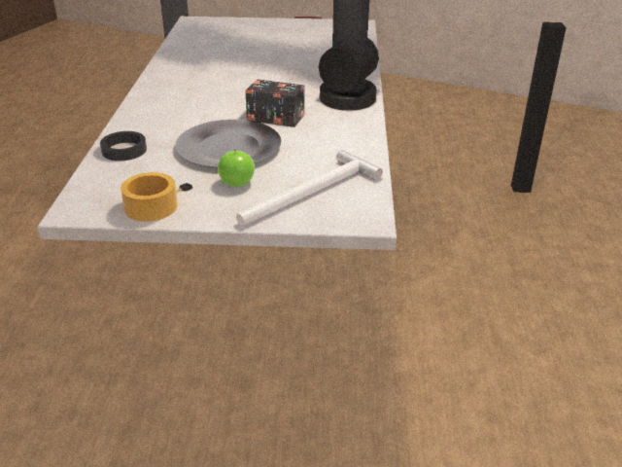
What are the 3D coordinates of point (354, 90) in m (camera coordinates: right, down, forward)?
(0.106, -0.350, 1.684)

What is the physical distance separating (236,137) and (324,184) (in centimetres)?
29.9

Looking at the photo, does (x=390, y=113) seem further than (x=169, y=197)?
Yes

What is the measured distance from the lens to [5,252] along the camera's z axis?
2.668m

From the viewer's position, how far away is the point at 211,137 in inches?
60.91

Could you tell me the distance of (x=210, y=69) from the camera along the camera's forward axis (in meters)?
1.906

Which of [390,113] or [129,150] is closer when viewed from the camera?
[129,150]

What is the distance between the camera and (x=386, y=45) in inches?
163.54

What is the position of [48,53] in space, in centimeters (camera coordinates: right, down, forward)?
(-173.0, -118.0, 450.6)

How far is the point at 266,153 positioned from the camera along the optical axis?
146.8 cm

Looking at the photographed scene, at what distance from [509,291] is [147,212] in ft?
5.299

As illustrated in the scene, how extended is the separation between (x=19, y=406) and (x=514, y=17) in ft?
10.276

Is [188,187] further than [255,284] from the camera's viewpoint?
No

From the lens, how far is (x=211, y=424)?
6.478 ft

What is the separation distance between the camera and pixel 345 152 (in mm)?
1443

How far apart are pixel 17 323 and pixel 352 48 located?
1503 mm

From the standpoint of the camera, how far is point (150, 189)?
4.366 feet
